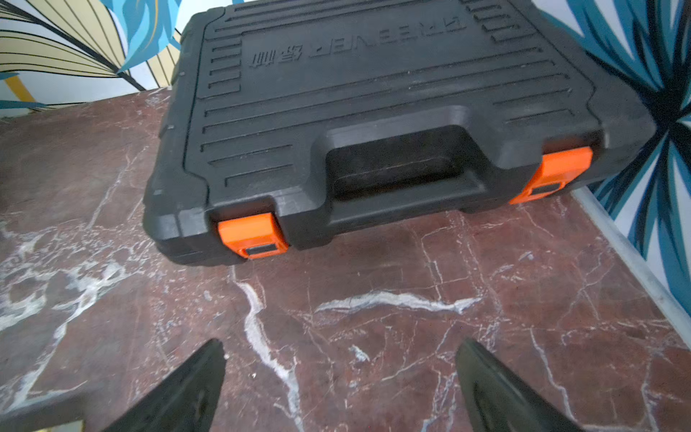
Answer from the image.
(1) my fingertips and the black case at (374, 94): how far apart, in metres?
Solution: 0.17
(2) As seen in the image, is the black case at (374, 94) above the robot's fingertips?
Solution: yes
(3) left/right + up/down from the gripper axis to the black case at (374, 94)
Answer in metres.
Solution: 0.03 right / 0.08 up
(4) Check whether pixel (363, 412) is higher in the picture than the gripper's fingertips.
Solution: no
